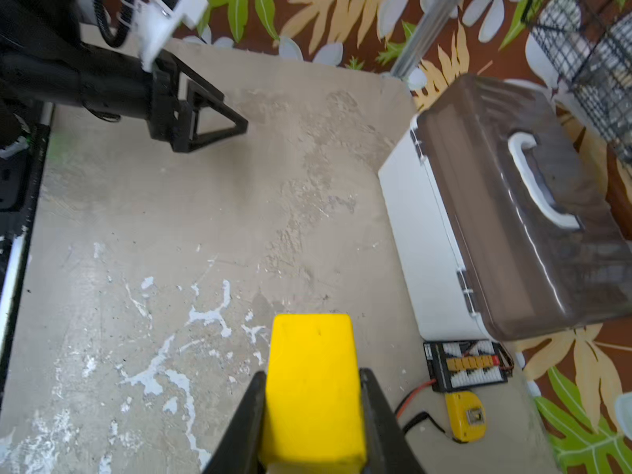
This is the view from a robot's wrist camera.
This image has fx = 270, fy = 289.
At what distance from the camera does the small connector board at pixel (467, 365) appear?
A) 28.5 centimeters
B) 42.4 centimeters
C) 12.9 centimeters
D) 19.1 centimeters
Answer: B
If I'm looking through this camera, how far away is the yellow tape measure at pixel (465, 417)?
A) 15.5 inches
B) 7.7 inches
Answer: A
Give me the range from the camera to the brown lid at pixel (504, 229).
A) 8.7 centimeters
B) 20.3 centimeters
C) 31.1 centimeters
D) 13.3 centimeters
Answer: C
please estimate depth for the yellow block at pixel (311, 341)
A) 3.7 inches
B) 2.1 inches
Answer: A
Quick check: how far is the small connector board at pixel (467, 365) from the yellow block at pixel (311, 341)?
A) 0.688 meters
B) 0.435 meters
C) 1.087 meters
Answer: B
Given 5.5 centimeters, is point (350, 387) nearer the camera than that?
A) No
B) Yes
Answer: A
